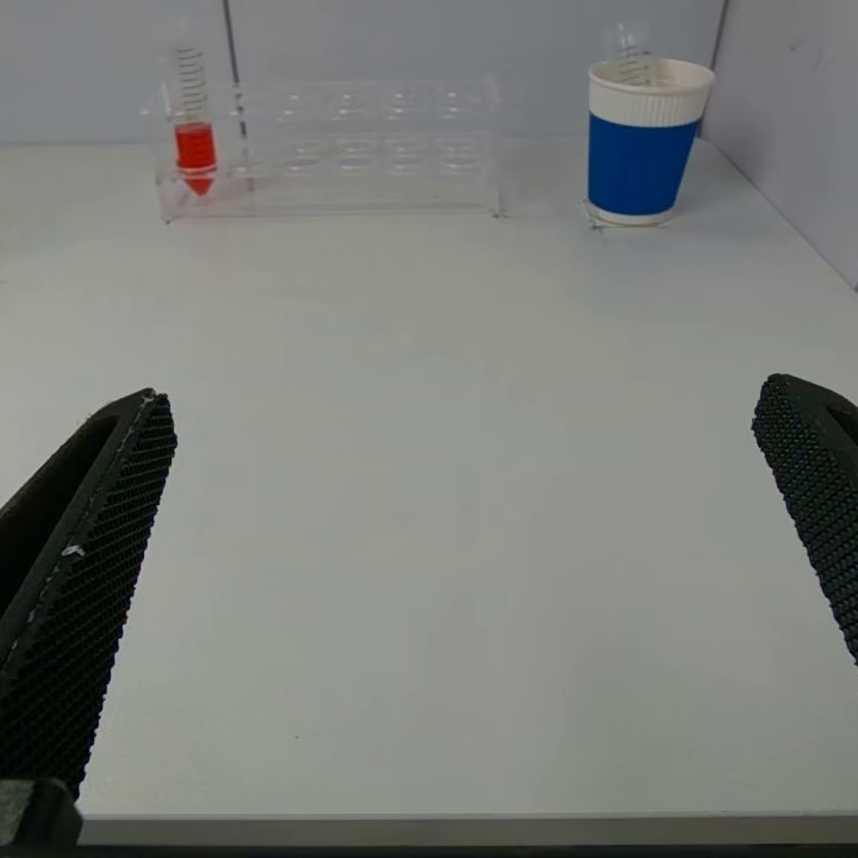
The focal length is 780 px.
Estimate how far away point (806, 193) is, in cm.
49.9
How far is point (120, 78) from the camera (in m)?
0.65
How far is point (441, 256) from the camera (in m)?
0.49
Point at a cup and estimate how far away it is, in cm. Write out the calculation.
Location: (645, 114)
Edge pixels: (649, 225), (651, 59)
Span in pixels = √((651 - 649)² + (225 - 59)²) = 166 px
Actual span ≈ 10.7 cm
Depth = focal length · actual span / span in pixels = 780 · 10.7 / 166 = 50.3 cm
